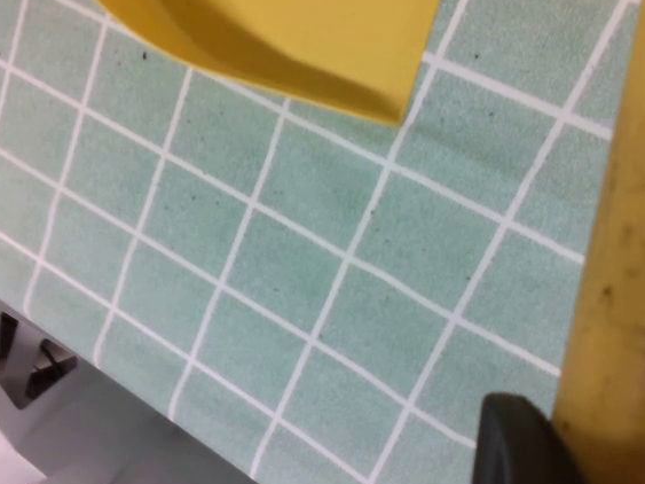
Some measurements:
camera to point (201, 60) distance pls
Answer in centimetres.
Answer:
26.8 cm
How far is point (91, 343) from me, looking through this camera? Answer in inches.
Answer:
12.8 in
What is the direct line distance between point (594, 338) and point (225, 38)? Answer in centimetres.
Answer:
20.8 cm
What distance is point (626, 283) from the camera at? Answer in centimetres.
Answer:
9.6 cm
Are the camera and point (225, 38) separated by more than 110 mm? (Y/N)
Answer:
Y
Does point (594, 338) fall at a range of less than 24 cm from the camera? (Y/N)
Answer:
Y
